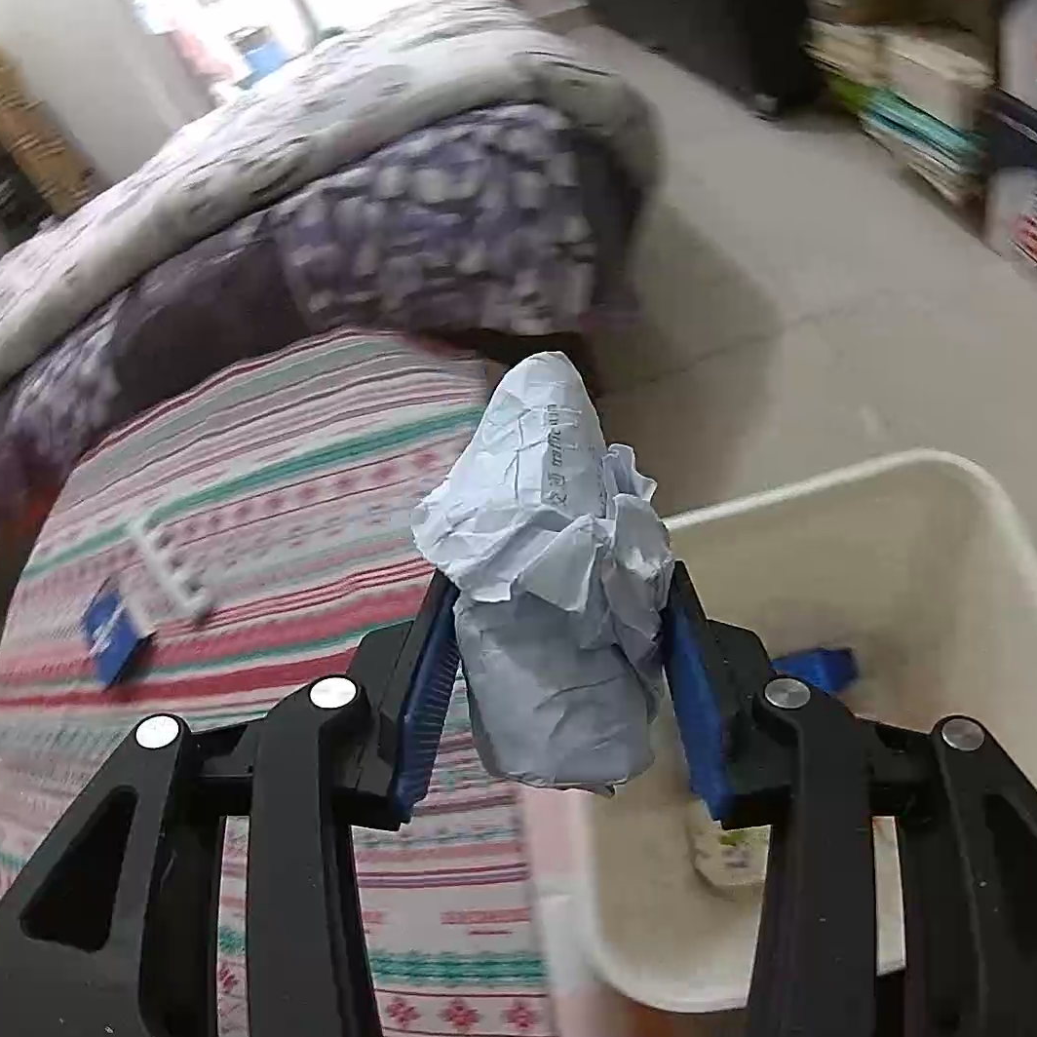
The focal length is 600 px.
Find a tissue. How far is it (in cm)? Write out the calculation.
Pixel: (545, 528)
Endpoints: (455, 608), (667, 544)
Apparent span = sqrt((667 - 455)^2 + (608 - 544)^2) = 221 px
Real span ≈ 3.9 cm
Distance = focal length * real span / apparent span = 600 * 3.9 / 221 = 10.6 cm
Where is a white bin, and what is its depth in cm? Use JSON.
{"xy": [907, 559], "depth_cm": 30.1}
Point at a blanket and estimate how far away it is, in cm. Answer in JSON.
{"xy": [453, 54], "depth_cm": 55.0}
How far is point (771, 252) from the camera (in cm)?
80.1
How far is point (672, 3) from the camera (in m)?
1.13
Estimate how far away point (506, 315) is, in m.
0.50
